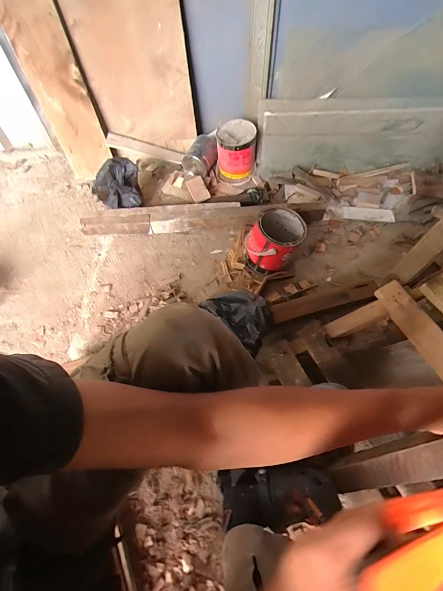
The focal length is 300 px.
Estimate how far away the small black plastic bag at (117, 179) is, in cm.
104.5
